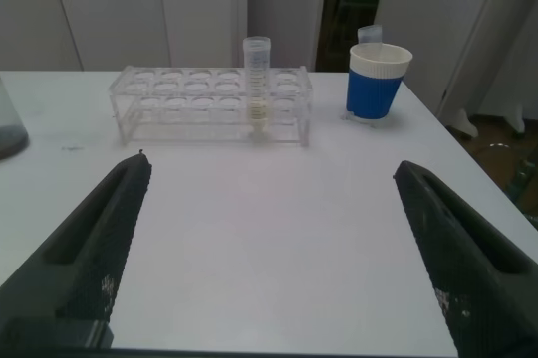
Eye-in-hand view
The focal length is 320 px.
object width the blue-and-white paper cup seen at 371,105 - 6 centimetres
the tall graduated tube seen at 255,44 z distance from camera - 36 centimetres
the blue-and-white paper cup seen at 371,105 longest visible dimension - 10 centimetres
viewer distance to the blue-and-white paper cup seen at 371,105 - 44 centimetres
